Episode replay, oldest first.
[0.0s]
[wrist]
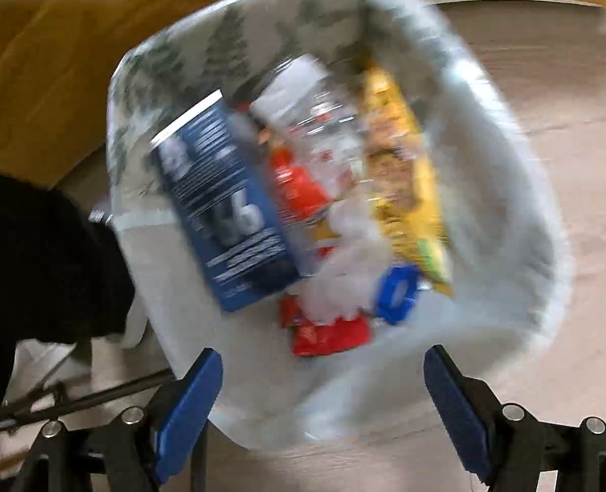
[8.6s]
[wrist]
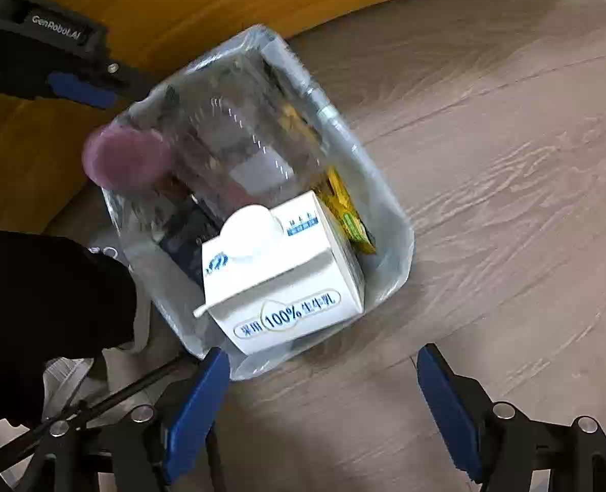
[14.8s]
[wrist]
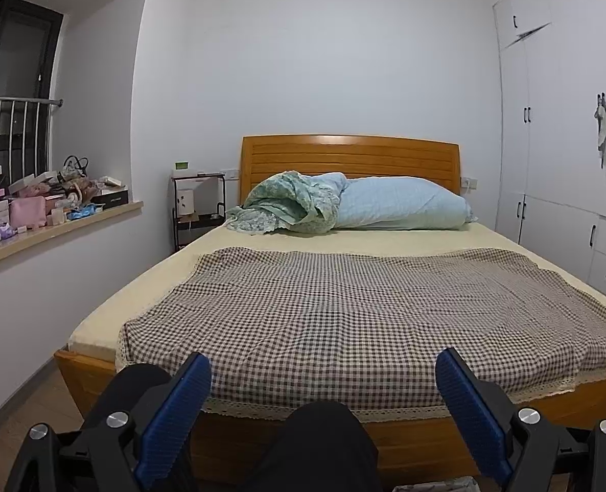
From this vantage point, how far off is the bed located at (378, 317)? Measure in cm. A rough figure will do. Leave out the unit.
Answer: 71
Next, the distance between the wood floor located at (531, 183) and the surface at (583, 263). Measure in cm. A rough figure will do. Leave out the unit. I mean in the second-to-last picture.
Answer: 15
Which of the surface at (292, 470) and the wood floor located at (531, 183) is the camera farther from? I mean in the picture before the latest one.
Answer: surface at (292, 470)
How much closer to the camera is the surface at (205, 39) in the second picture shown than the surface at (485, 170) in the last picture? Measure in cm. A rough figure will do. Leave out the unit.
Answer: 200
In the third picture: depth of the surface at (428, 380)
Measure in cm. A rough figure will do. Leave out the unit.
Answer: 50
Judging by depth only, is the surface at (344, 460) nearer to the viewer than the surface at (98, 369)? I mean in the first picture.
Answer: yes
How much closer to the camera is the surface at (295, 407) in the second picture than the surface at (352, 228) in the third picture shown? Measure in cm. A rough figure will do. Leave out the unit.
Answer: 138
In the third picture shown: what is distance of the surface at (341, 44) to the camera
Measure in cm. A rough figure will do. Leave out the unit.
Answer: 218
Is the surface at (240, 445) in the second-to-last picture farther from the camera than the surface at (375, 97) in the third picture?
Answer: no
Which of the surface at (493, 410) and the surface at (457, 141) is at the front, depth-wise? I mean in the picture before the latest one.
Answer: surface at (493, 410)
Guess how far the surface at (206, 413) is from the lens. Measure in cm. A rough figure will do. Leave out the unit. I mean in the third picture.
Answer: 54
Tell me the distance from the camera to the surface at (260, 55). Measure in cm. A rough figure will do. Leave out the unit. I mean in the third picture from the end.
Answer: 22
